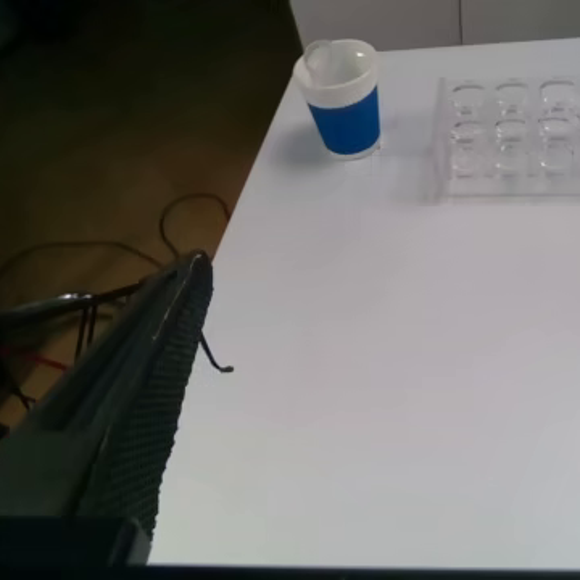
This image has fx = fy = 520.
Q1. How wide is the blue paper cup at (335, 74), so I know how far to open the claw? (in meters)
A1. 0.065 m

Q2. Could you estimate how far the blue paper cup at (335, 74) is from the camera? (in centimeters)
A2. 48.1 cm

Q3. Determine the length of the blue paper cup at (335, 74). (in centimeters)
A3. 10.7 cm

